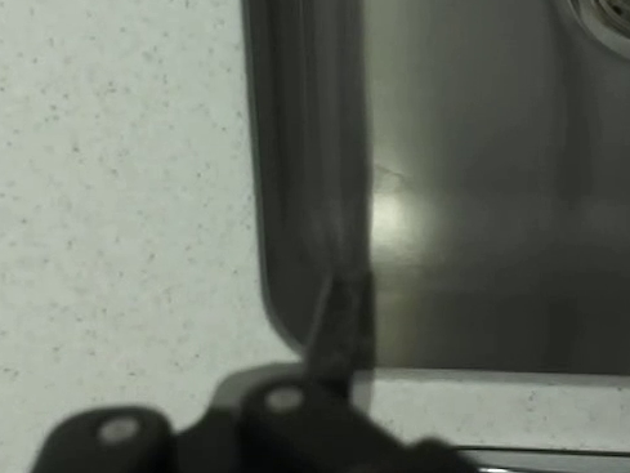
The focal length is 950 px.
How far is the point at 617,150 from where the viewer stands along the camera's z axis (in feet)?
1.707

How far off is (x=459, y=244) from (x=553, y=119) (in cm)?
9.1

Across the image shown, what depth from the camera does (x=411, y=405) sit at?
0.434m

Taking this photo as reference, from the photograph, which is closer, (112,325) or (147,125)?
(147,125)

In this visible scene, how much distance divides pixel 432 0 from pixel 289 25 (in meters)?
0.084

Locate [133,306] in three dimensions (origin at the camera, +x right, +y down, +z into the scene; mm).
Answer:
(-79, 30, 434)

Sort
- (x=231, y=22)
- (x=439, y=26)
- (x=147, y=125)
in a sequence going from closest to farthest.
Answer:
(x=231, y=22)
(x=147, y=125)
(x=439, y=26)

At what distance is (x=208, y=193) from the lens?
1.321ft

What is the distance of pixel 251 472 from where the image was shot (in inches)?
4.53

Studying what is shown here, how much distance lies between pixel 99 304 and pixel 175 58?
12.3cm

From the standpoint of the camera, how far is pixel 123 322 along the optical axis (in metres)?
0.439

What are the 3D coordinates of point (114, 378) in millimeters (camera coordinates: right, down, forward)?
(-90, 64, 453)

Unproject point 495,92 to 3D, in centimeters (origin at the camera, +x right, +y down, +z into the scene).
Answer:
(10.1, -8.1, 51.9)

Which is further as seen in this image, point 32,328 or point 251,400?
point 32,328

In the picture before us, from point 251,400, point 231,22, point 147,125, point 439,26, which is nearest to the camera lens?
point 251,400

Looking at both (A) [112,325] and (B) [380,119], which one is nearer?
(A) [112,325]

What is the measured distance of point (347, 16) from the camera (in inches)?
19.66

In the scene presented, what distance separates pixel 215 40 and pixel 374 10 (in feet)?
0.523

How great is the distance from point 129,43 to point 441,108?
0.683 feet

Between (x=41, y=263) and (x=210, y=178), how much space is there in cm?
8.8

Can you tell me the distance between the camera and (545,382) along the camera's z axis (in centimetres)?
42.1

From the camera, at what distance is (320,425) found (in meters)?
0.113

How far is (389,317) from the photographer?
18.40 inches
